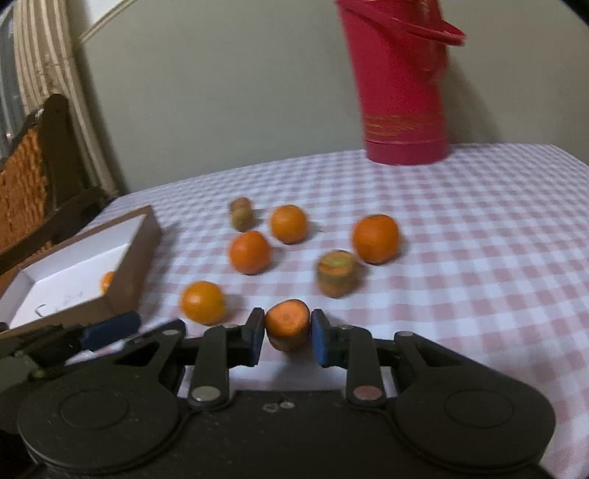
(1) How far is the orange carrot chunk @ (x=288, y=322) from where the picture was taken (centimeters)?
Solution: Somewhere near 13.0 centimeters.
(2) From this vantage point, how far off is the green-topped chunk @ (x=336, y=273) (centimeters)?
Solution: It's 18.2 centimeters away.
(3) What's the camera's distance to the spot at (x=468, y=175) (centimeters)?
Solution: Somewhere near 30.8 centimeters.
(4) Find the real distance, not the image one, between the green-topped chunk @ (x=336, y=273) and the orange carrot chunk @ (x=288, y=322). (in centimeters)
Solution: My estimate is 6.4 centimeters.
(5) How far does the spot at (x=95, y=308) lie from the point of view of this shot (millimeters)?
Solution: It's roughly 180 millimeters from the lens.
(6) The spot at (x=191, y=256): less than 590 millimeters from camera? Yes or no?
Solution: Yes
